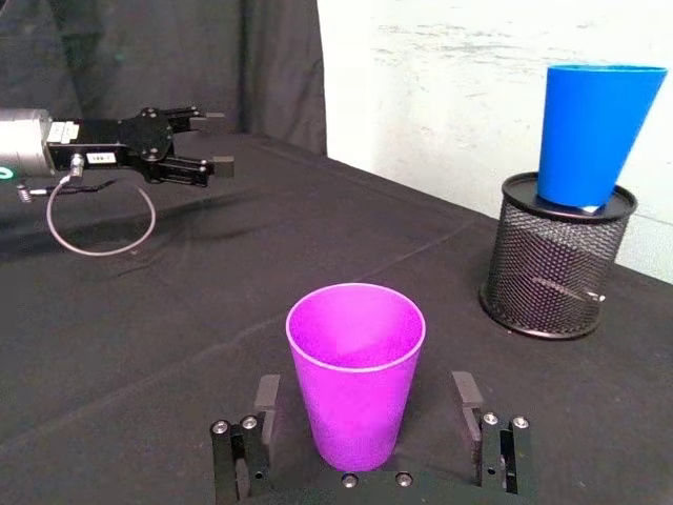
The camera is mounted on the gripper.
the purple cup @ 357,372 → the spot at pixel 421,34 length (cm)	84
depth at the purple cup @ 357,372 (cm)	16
distance camera to the spot at pixel 514,357 (cm)	28
sensor-to-spot at pixel 343,285 distance (cm)	22
the spot at pixel 251,99 camera depth (cm)	90
spatial distance the spot at pixel 514,357 to the spot at pixel 553,183 (cm)	12
estimated depth of the spot at pixel 504,170 (cm)	76
